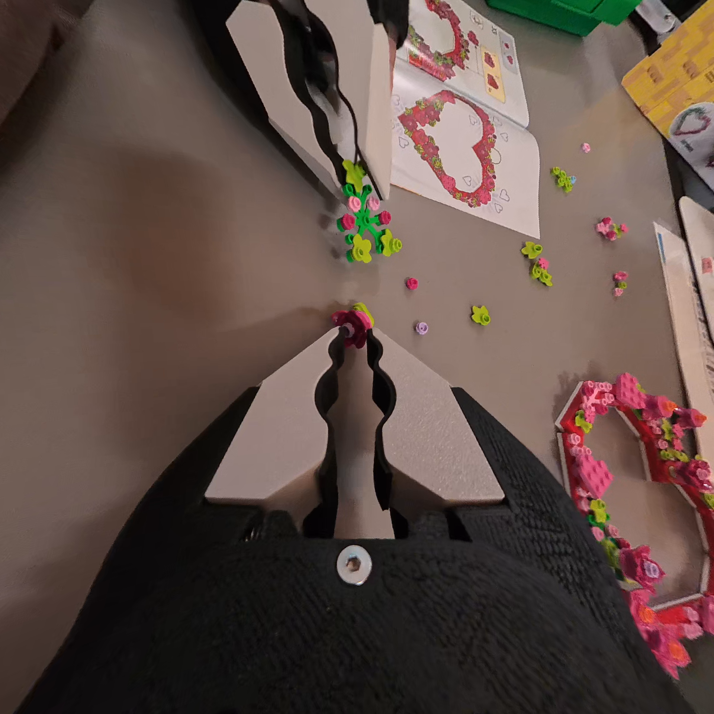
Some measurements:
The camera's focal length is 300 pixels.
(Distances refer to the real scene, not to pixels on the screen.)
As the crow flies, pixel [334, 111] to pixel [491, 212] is 13.8 centimeters.
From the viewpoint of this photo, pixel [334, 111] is 20.2 centimeters away.
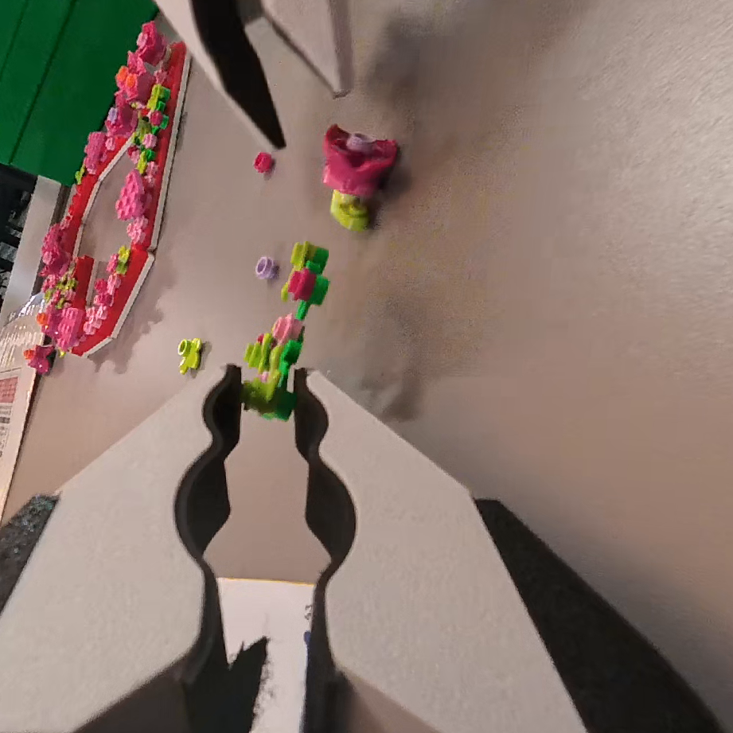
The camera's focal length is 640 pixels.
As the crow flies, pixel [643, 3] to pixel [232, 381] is 10.8 centimeters.
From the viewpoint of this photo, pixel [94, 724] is 5.7 centimeters away.
